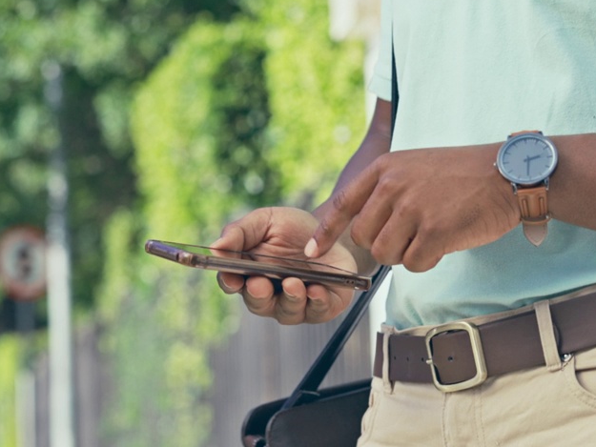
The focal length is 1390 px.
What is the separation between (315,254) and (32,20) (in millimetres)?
11546

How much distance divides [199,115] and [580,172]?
28.3ft

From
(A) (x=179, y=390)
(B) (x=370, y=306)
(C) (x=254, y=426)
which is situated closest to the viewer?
(C) (x=254, y=426)

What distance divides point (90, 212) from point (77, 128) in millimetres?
1608

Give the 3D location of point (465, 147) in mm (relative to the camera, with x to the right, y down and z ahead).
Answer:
(172, -78, 1423)

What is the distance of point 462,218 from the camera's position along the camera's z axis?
4.57 feet

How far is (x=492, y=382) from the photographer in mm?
1554

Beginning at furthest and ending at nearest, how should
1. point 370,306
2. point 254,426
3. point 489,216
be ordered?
point 370,306
point 254,426
point 489,216

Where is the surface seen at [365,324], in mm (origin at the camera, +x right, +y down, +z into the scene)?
(289, 431, 5919)

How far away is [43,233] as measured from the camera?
46.9 ft

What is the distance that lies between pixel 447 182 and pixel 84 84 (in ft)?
42.2

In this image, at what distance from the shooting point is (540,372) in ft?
4.95

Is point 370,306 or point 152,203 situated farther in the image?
point 152,203

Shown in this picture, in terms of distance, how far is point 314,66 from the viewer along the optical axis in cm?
744

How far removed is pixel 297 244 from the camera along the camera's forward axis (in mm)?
1777

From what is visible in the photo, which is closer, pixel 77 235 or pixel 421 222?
pixel 421 222

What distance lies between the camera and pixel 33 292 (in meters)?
14.4

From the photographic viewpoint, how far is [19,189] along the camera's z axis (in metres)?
15.1

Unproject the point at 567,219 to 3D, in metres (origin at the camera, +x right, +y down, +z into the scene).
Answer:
(0.27, 0.00, 1.39)

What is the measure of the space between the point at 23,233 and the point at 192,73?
14.6 feet

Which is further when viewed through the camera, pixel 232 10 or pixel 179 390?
pixel 232 10

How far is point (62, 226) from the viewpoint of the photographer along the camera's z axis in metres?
13.8

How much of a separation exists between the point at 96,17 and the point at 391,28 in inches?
421
